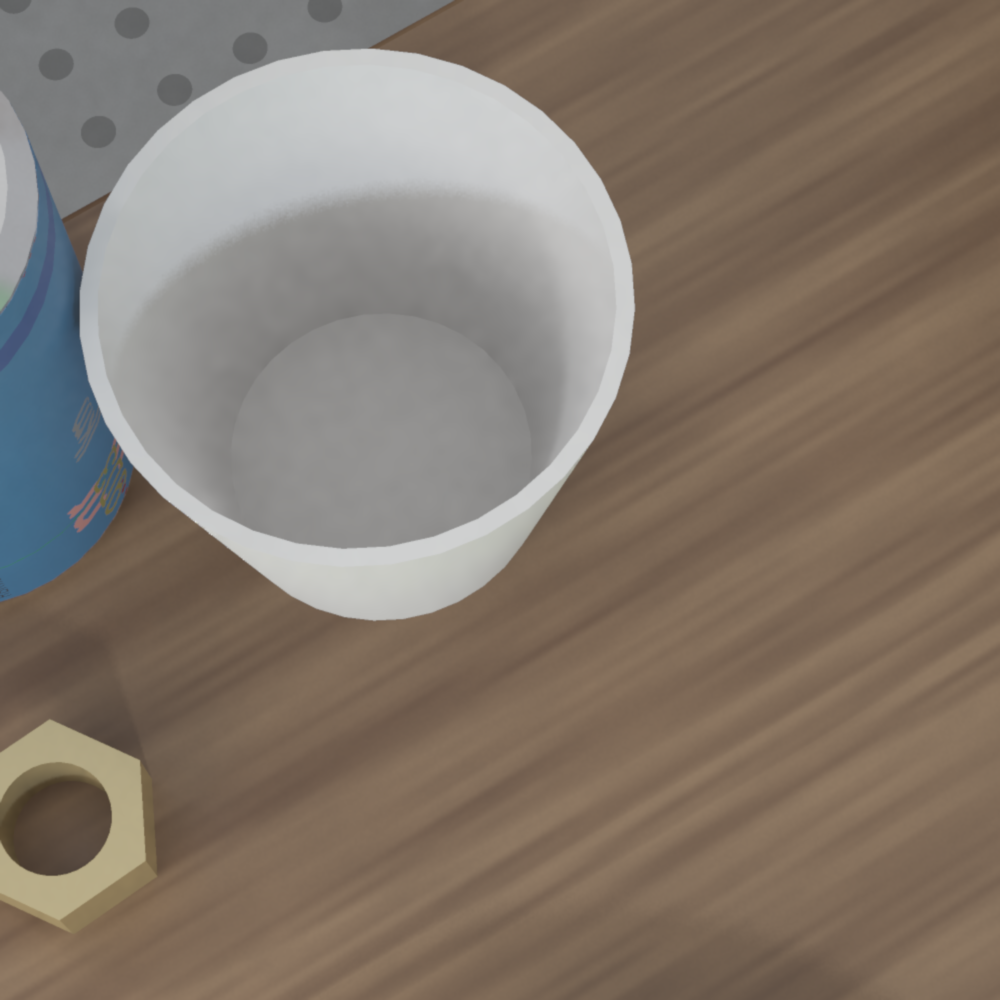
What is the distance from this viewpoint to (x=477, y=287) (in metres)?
0.522

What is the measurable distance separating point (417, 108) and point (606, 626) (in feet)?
0.360

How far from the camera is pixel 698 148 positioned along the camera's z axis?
1.828 ft

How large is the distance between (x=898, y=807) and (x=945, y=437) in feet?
0.243

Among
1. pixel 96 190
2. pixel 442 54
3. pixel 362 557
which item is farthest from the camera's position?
pixel 96 190

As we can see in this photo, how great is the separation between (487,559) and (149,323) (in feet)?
0.237

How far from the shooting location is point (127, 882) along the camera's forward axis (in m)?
0.503

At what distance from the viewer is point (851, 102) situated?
0.560m

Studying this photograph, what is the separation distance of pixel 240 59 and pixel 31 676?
0.787 m

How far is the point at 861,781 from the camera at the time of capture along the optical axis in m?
0.518

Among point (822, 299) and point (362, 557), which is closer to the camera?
point (362, 557)

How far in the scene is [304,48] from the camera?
127.7cm

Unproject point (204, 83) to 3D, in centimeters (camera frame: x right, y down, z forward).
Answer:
(-13.6, -19.2, 127.2)

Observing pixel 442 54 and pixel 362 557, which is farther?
pixel 442 54

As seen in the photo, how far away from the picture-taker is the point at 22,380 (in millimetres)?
445

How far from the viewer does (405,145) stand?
49.0 centimetres

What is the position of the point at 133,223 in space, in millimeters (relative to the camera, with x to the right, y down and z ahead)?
(-62, -47, 468)
